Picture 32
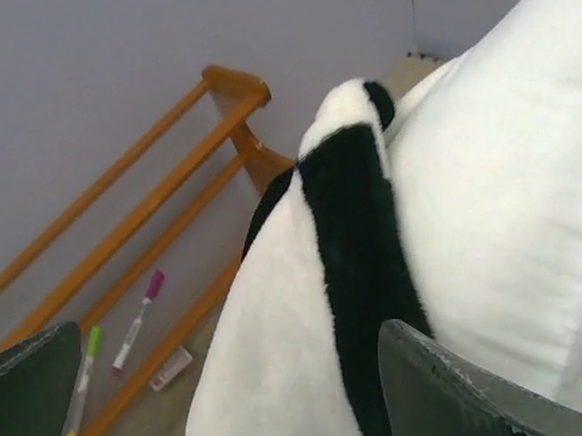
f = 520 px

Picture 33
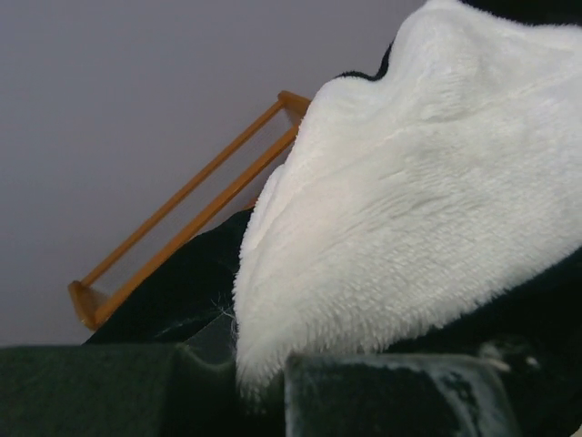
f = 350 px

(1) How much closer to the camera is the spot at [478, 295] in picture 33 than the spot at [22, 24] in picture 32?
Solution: 44.1 centimeters
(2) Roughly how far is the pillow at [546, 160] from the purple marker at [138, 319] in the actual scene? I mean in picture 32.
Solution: ~54.0 centimeters
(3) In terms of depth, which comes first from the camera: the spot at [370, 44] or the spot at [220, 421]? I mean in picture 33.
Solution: the spot at [220, 421]
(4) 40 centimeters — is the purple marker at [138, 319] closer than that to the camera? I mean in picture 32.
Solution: no
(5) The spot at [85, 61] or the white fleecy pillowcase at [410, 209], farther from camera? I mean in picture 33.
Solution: the spot at [85, 61]
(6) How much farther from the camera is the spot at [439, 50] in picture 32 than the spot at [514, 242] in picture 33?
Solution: 100.7 centimeters
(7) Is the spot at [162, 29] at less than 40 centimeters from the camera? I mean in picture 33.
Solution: no
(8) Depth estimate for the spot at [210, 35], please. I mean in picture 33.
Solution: ~55.1 centimeters
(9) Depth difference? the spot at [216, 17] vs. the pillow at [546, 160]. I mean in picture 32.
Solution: ~51.4 centimeters
